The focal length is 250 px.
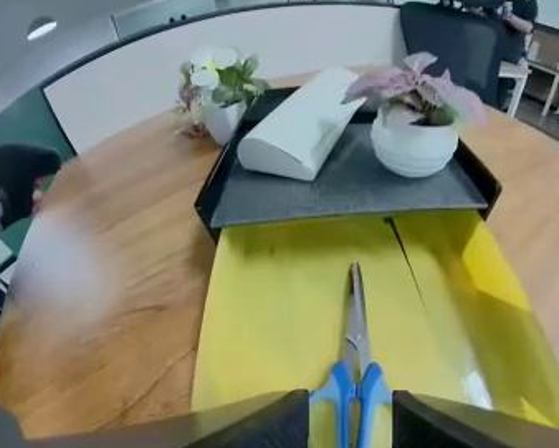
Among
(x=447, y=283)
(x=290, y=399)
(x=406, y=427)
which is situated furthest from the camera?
(x=447, y=283)

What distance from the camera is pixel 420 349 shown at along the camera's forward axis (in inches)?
5.21

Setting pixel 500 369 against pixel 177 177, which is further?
pixel 177 177

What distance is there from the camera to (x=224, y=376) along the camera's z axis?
0.150m

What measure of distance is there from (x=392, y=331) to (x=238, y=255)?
13.6cm

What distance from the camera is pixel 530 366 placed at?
0.083m

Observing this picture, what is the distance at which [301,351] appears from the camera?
0.501ft

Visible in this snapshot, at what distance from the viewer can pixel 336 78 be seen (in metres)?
0.250

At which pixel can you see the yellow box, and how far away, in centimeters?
(255, 329), 17.1 centimeters

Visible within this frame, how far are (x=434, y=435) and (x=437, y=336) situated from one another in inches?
4.34

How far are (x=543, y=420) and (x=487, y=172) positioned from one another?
0.564 ft

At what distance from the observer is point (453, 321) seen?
0.453ft

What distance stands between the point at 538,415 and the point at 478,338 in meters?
0.066

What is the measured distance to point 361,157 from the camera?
200mm

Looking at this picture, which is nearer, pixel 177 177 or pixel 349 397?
pixel 349 397

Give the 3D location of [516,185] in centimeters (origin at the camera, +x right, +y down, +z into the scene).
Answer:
(29.9, -6.6, 23.5)

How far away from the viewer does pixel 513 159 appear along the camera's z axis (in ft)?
0.916

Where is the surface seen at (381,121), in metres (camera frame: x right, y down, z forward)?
(0.065, -0.073, 0.159)
